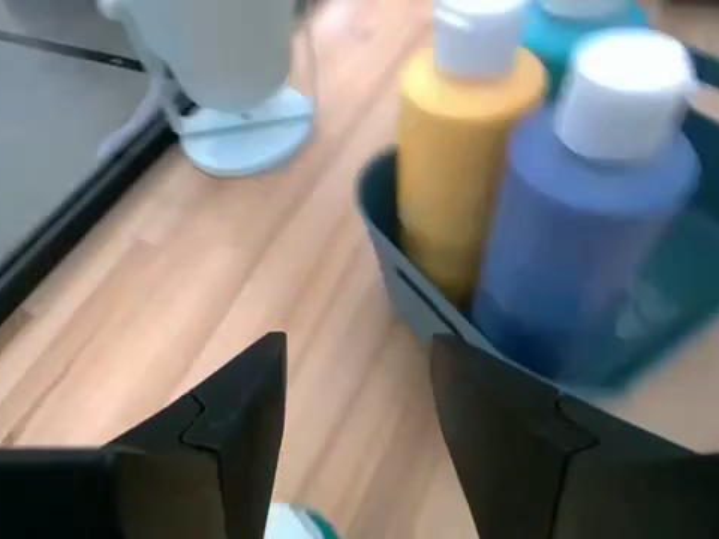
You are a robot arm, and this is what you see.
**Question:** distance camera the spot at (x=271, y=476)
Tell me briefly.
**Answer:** The depth is 3.5 inches.

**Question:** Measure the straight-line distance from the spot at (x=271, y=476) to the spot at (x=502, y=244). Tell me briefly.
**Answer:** Around 4.5 inches, point to point.

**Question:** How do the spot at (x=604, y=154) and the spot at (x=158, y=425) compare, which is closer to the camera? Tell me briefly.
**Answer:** Closer: the spot at (x=158, y=425)

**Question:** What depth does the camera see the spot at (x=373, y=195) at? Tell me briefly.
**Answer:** Approximately 9.0 inches.

